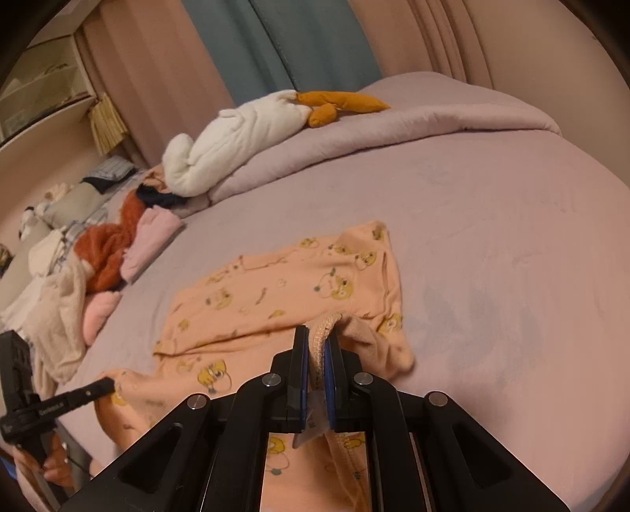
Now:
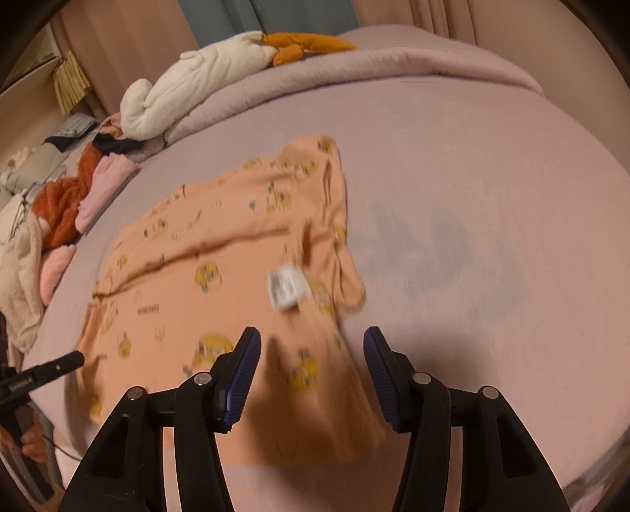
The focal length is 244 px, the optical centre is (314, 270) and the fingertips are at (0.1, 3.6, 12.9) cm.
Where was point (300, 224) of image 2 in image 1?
[363, 312]
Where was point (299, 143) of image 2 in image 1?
[355, 230]
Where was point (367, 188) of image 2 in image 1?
[417, 274]
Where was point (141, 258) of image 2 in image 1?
[207, 327]
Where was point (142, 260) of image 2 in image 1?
[209, 329]
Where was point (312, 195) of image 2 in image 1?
[373, 284]
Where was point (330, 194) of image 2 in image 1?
[387, 284]
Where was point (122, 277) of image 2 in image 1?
[189, 343]
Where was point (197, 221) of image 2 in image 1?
[263, 298]
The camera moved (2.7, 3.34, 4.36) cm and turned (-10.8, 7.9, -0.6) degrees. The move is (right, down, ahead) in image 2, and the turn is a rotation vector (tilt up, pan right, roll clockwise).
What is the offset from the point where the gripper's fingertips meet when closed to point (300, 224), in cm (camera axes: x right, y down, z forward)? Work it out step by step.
Same point in image 1: (363, 312)
Lens distortion: small
Corrected for the turn = (363, 312) rotated by (10.8, -7.9, 0.6) degrees = (328, 266)
Shift in y = 266 − 224 = 42 px
Pixels from centre = 266 − 270 = -4 px
Depth = (focal length × move down − pixels from centre × move ahead) ÷ shift = (244 × 3.34 − (-4) × 4.36) ÷ 42 = (814.96 − (-17.44)) ÷ 42 = 832.4 ÷ 42 = 19.8 cm
Right of the camera = (x − centre x) × depth ÷ focal length = (300 − 314) × 19.8 ÷ 244 = -1.1 cm
Down from the camera = (y − centre y) × depth ÷ focal length = (224 − 270) × 19.8 ÷ 244 = -3.7 cm
From the fingertips = (right, down, depth) − fingertips = (-1.1, -3.7, 19.8) − (0.1, 3.6, 12.9) = (-1.2, -7.3, 6.9) cm
Would closing now pinch that exact spot? no
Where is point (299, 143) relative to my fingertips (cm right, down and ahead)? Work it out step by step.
Same point in image 1: (355, 230)
Lens distortion: too large to triangulate
Estimated depth ≈ 22.8 cm
Right of the camera ≈ -1.6 cm
Down from the camera ≈ -13.2 cm
From the fingertips = (right, down, depth) − fingertips = (-1.6, -13.2, 22.8) − (0.1, 3.6, 12.9) = (-1.7, -16.8, 9.9) cm
Would closing now pinch that exact spot? no
